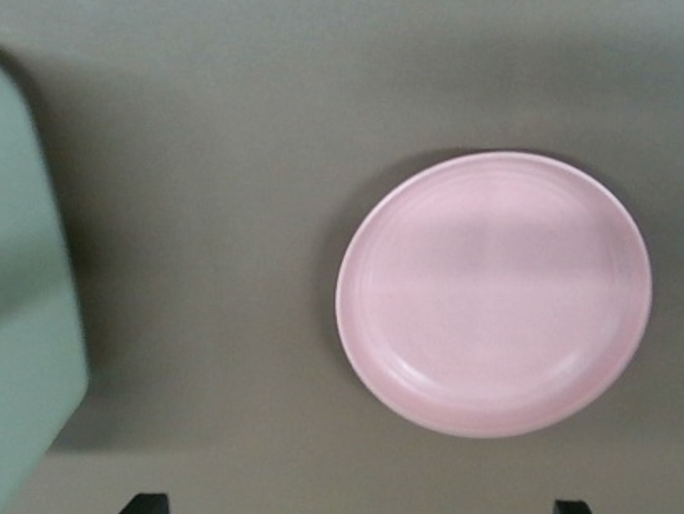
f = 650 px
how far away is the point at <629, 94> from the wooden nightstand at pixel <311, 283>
I don't see a wooden nightstand.

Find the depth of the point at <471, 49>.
around 14.5 inches

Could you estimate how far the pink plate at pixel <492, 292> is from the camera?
around 16.6 inches

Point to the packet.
I can't answer that: there isn't a packet in the photo.

